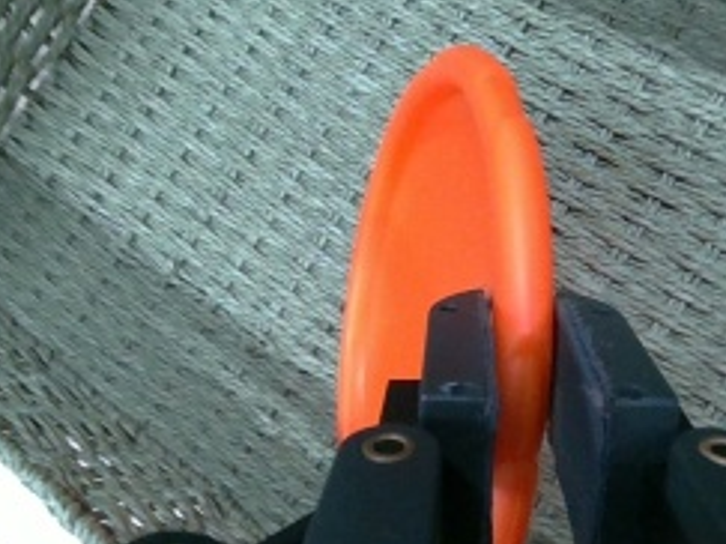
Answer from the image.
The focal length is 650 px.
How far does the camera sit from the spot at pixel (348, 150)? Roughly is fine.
26cm.
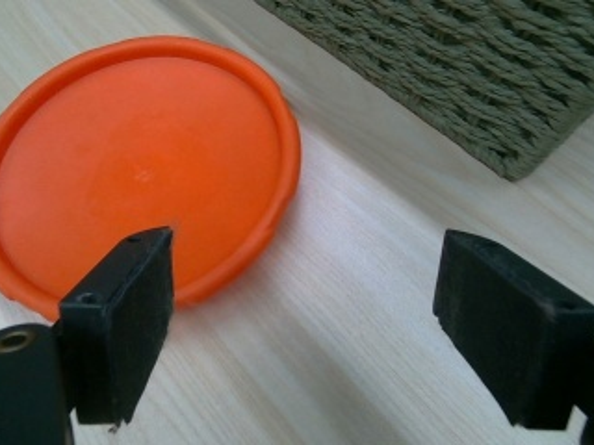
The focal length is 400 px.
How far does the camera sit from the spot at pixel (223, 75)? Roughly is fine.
20cm.
